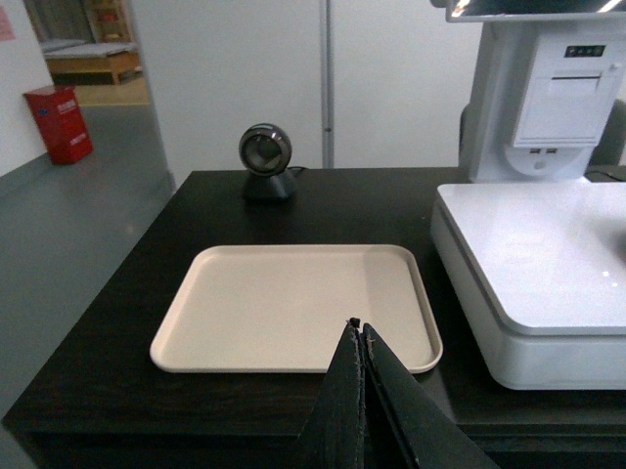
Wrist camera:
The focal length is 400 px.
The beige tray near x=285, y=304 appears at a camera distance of 475 millimeters.
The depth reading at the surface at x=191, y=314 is 461 millimeters.
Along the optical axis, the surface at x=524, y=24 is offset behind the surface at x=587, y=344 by 173 millimeters.
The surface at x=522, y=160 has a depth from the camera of 593 millimeters.
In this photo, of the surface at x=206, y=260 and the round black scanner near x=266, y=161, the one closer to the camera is the surface at x=206, y=260.
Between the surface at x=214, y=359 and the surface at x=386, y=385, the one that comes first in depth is the surface at x=386, y=385.
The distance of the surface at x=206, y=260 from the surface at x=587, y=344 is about 450 millimeters.
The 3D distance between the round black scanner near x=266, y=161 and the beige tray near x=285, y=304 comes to 304 millimeters.
